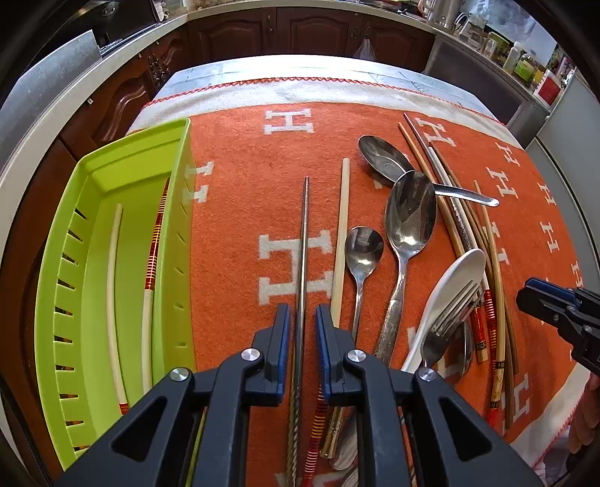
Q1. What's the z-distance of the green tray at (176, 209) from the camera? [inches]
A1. 4.5

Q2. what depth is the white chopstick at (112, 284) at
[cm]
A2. 12.4

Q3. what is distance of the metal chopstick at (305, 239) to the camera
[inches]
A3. 5.7

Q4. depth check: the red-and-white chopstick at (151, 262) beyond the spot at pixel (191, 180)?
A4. Nope

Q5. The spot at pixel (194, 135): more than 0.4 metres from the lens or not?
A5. Nope

